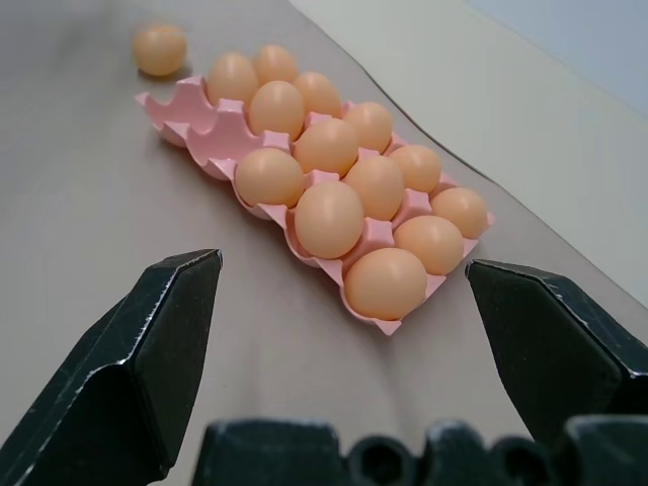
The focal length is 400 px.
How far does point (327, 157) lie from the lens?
0.851 ft

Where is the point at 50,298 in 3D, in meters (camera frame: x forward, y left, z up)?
(0.201, 0.136, -0.029)

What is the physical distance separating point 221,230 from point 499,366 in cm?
19.7

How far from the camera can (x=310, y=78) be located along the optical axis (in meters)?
0.304

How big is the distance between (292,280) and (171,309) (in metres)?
0.176

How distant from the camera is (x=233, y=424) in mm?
48

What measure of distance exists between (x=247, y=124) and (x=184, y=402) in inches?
9.44

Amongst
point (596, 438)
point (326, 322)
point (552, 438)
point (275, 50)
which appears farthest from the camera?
point (275, 50)

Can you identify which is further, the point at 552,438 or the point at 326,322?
the point at 326,322

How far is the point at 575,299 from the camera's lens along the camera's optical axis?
69mm

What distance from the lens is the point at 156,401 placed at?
62 mm

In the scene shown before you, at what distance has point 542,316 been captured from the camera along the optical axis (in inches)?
2.86

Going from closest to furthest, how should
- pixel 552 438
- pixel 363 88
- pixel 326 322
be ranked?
pixel 552 438 → pixel 326 322 → pixel 363 88

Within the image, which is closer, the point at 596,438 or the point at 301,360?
the point at 596,438

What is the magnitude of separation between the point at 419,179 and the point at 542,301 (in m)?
0.209

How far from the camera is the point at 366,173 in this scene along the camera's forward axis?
0.251 meters

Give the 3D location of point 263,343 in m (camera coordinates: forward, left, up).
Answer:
(0.213, 0.030, -0.054)

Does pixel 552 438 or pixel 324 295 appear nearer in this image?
pixel 552 438

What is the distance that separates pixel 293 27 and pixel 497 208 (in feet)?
1.024

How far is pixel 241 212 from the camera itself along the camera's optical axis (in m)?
0.267

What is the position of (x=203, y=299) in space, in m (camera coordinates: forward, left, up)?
(0.087, 0.025, -0.013)

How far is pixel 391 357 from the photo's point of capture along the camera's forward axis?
0.225 meters

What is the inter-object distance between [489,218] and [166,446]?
26.9 centimetres
